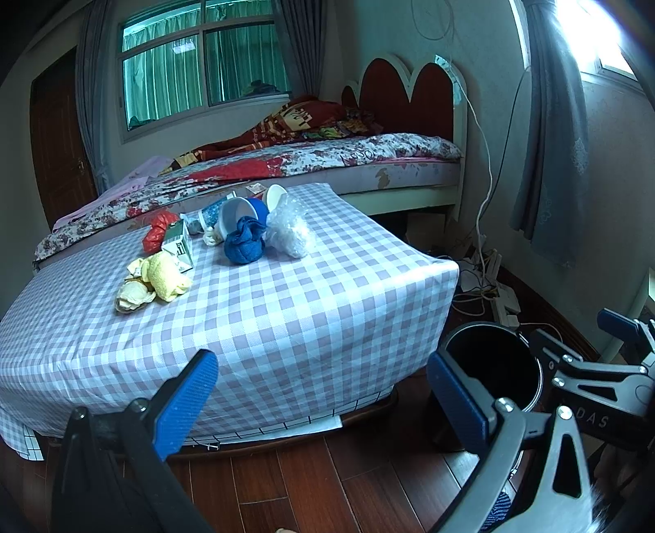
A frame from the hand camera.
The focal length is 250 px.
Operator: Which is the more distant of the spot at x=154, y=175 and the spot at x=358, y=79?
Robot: In this photo, of the spot at x=154, y=175 and the spot at x=358, y=79, the more distant one is the spot at x=358, y=79.
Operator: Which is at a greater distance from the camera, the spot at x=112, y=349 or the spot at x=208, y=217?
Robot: Of the spot at x=112, y=349 and the spot at x=208, y=217, the one with the larger depth is the spot at x=208, y=217.
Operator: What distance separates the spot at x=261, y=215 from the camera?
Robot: Along the camera's viewing axis, the spot at x=261, y=215 is 374 mm out.
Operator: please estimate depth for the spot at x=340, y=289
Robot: Relative to the camera, the spot at x=340, y=289 sits at a depth of 279 mm.
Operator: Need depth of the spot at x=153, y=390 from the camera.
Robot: In this image, the depth of the spot at x=153, y=390 is roughly 234 mm.
